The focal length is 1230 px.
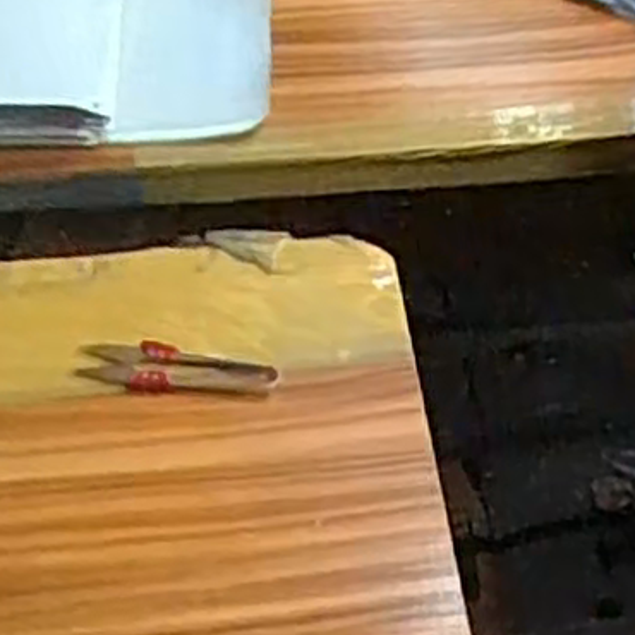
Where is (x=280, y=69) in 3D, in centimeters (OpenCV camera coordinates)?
(-2.3, -15.3, 77.6)

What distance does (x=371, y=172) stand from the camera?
29.38 inches

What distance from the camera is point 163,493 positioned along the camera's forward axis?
574 mm

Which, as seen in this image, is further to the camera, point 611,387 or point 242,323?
point 611,387

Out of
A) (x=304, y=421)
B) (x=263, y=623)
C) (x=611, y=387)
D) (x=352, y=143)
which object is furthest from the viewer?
(x=611, y=387)

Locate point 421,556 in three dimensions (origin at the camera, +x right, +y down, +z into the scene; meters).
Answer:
(0.046, 0.107, 0.551)

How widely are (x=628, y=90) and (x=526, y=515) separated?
831mm

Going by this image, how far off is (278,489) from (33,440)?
122 millimetres

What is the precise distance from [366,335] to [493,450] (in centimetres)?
91.3

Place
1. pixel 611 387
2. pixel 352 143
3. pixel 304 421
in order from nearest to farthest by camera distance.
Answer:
pixel 304 421 → pixel 352 143 → pixel 611 387

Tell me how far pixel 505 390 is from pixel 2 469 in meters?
1.01

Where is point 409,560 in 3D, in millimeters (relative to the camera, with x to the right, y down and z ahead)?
(41, 108, 550)

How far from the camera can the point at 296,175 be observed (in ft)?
2.44

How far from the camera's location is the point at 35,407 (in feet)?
1.98

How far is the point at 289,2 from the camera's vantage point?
82.1 cm

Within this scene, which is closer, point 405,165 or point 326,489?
point 326,489

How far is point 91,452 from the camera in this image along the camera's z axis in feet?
1.91

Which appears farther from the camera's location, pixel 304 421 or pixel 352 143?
pixel 352 143

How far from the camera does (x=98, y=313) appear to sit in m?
0.64

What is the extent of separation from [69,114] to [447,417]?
910 millimetres

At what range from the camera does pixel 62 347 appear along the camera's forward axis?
24.60 inches

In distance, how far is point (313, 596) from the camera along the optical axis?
538 millimetres

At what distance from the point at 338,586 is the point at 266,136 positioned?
0.30 meters
